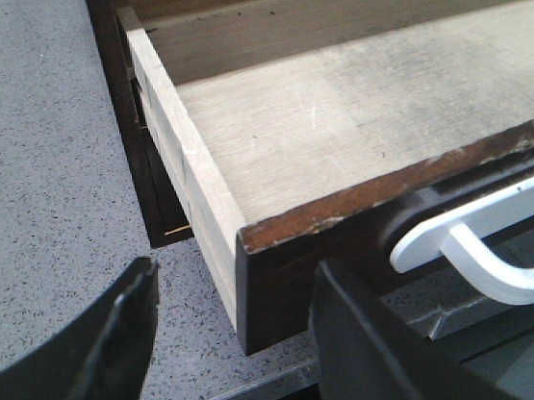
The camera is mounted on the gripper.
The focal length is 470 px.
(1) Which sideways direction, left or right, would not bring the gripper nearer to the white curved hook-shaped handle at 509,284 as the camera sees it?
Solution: left
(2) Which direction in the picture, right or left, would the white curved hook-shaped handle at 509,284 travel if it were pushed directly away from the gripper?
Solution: right
